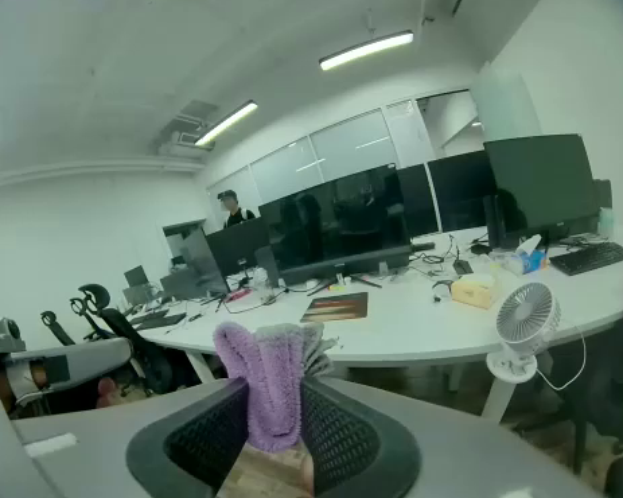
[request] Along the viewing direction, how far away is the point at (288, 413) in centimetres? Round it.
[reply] 9
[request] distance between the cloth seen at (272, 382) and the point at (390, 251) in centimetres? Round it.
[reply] 86
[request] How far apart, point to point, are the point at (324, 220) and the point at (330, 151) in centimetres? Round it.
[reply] 281
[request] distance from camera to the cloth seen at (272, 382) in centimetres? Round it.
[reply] 9
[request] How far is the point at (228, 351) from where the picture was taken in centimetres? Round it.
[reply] 9
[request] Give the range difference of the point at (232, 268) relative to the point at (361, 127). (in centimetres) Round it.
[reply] -153
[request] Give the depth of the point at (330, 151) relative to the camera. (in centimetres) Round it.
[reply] 328
